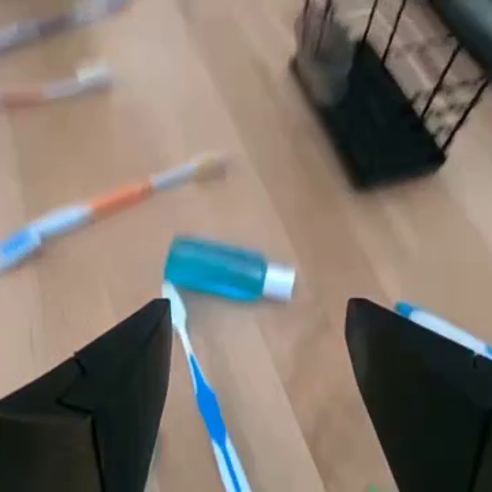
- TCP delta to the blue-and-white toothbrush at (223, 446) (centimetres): left 1.1, down 15.8, forward 11.5
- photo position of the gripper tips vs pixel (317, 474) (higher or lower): higher
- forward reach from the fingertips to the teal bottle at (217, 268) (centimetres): 18.6
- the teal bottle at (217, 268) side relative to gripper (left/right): left
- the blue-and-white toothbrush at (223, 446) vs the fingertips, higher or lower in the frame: lower
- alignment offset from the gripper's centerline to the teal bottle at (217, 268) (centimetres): left 1.5, down 7.0
